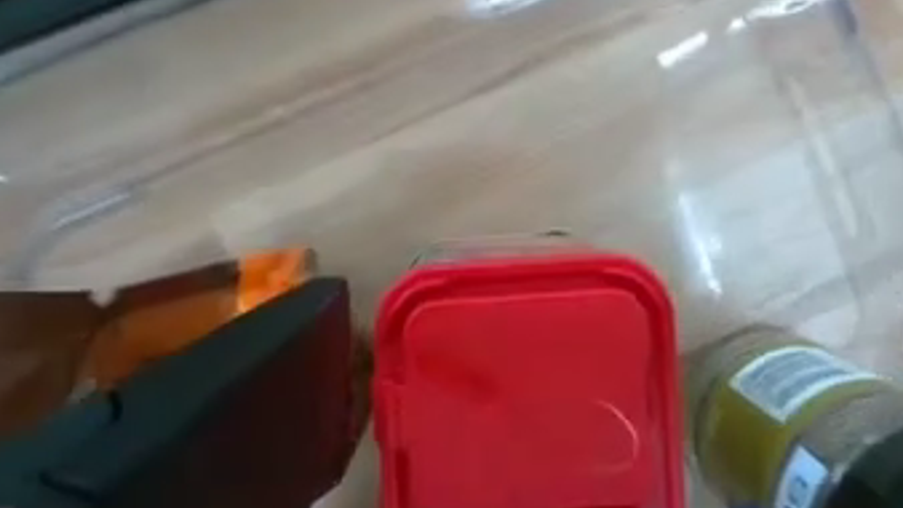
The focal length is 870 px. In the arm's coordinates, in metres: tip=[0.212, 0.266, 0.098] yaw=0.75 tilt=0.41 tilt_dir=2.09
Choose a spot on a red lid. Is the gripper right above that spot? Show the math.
Red lid: at (530, 378)
Going straight down, the gripper lands at: (607, 292)
Offset right in the image ≈ -0.012 m
Offset up in the image ≈ -0.012 m
Image right, in the arm's axes = (cos(yaw), sin(yaw)) = (cos(0.75), sin(0.75)) = (0.732, 0.682)
Image up, in the arm's axes = (-sin(yaw), cos(yaw)) = (-0.682, 0.732)
Move = offset right * image right + offset up * image up = -0.012 * (0.732, 0.682) + (-0.012) * (-0.682, 0.732) = (-0.001, -0.017) m
Goal = tip + move = (0.212, 0.266) + (-0.001, -0.017) = (0.211, 0.249) m
Distance to move = sqrt((-0.001)^2 + (-0.017)^2) = 0.017 m
Lined up (within 0.02 m)? 0.017 < 0.02, so yes
